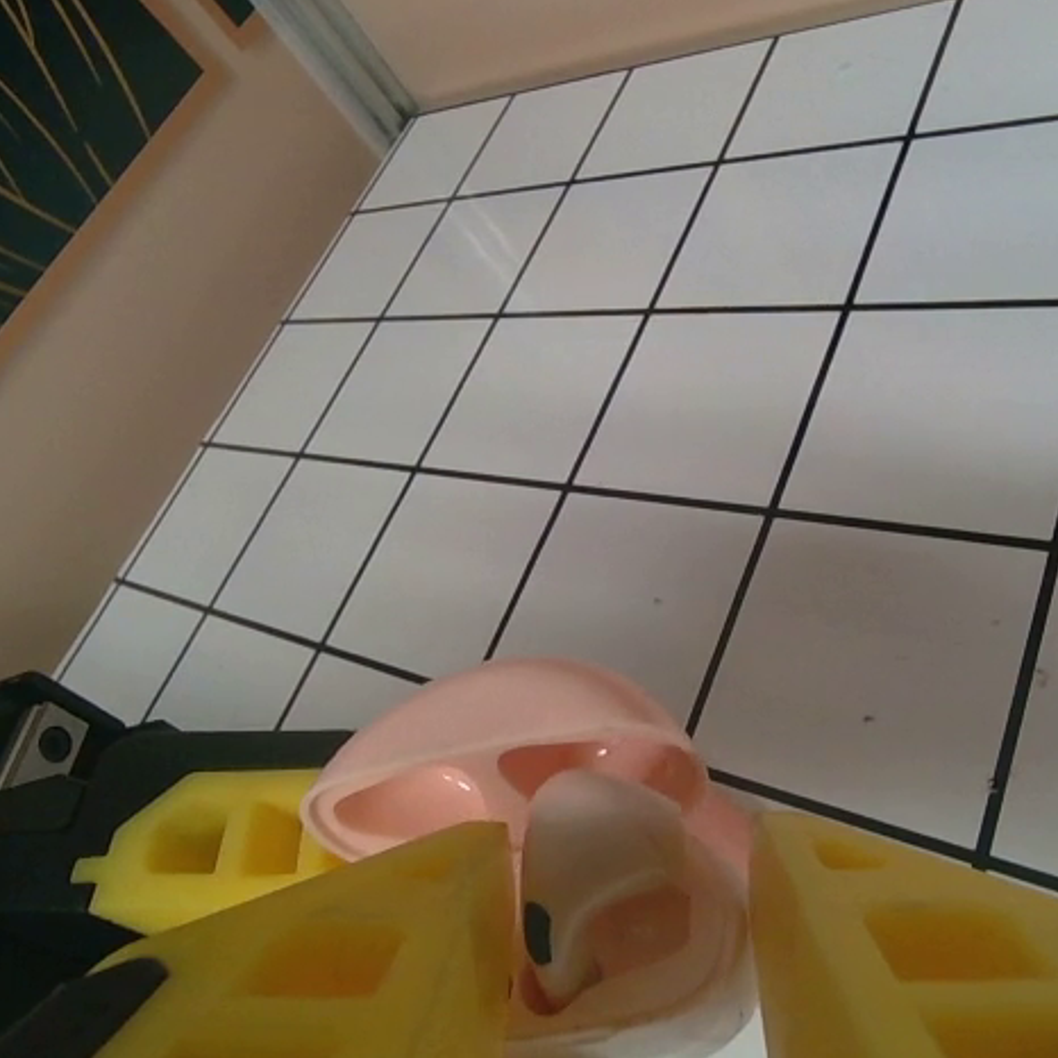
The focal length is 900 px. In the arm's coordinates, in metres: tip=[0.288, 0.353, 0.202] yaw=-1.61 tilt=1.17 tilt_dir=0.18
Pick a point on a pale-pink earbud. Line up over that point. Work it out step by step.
Pale-pink earbud: pixel (600, 868)
Spot straight below the gripper: (627, 867)
Offset right in the image ≈ -0.001 m
Offset up in the image ≈ -0.001 m
Image right, in the arm's axes = (cos(yaw), sin(yaw)) = (cos(-1.61), sin(-1.61)) = (-0.039, -0.999)
Image up, in the arm's axes = (-sin(yaw), cos(yaw)) = (0.999, -0.039)
Move = offset right × image right + offset up × image up = -0.001 × (-0.039, -0.999) + (-0.001) × (0.999, -0.039) = (-0.001, 0.001) m
Goal = tip + move = (0.288, 0.353) + (-0.001, 0.001) = (0.287, 0.354) m
Distance to move = √((-0.001)² + 0.001²) = 0.001 m
Lined up to begin with (within 0.02 m)? 0.001 < 0.02, so yes
